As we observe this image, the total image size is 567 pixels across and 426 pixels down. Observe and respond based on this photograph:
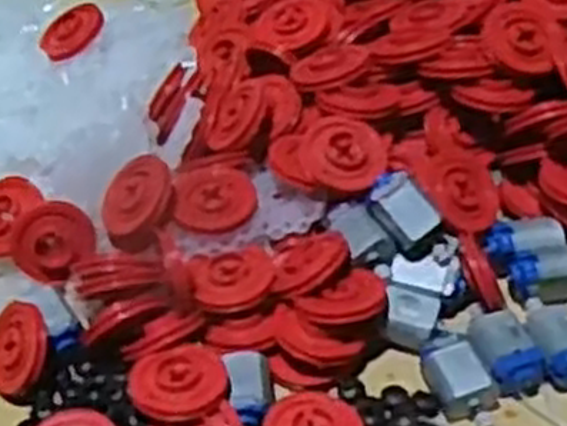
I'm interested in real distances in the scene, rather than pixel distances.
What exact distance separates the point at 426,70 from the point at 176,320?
139 mm

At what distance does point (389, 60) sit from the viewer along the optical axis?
1.434ft

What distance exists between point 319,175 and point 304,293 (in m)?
0.049

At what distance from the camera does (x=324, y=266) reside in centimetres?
39.2

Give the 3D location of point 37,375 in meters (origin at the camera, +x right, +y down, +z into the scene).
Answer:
(-0.086, 0.057, 0.376)

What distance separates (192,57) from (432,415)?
20.7 centimetres

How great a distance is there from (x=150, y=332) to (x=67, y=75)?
130mm

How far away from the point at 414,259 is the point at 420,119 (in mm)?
63

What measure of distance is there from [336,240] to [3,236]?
0.419 ft

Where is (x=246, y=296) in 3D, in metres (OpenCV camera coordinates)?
(-0.013, 0.030, 0.392)

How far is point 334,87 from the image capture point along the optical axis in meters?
0.432

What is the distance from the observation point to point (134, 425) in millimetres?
360

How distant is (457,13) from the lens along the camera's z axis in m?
0.453

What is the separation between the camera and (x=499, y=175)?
1.433 feet

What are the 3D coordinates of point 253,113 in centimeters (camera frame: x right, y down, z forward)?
(-1.2, -3.9, 42.8)

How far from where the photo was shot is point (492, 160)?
1.424ft

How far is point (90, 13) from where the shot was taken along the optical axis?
487 millimetres

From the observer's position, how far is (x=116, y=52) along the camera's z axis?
18.96 inches
